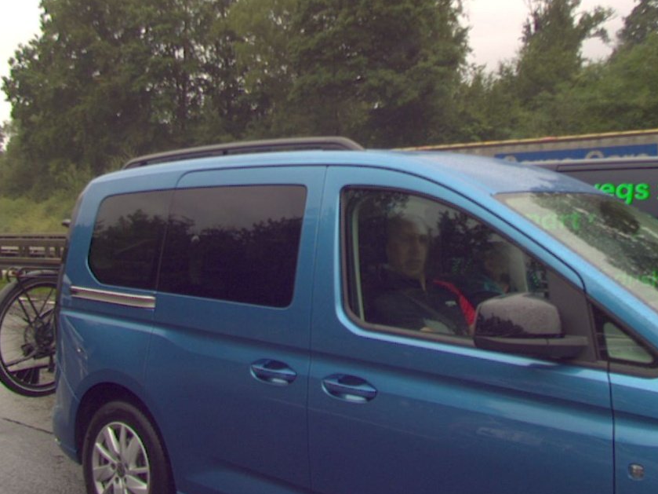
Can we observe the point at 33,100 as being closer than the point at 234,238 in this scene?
No

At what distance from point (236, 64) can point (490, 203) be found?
58.6 metres

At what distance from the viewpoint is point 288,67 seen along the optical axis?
61.5m

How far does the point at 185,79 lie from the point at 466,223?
239 feet

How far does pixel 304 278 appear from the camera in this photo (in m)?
3.24

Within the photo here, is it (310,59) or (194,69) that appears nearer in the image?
(310,59)

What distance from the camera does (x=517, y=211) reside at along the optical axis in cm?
271

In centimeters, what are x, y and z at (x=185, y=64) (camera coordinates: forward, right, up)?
(6881, -1282, 1582)

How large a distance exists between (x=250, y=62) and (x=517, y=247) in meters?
58.0

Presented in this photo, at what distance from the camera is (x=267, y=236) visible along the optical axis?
10.3 feet

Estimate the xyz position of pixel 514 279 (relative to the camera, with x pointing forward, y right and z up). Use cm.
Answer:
(254, 59, -10)

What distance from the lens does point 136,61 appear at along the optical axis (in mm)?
67476

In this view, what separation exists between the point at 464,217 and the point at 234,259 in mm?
1028

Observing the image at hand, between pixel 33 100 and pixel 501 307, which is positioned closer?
pixel 501 307

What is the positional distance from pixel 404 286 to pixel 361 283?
0.36 metres

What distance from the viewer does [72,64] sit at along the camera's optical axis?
7400 cm

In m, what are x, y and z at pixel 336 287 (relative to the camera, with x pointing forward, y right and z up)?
(3.33, 0.03, -0.16)

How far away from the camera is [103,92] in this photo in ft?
228

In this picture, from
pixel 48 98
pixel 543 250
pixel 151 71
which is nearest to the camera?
pixel 543 250

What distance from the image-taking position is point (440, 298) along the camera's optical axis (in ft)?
12.7

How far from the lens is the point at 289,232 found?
3.22 metres

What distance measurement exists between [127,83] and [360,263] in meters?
67.2

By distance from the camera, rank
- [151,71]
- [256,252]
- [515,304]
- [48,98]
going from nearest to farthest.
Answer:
[256,252] < [515,304] < [151,71] < [48,98]
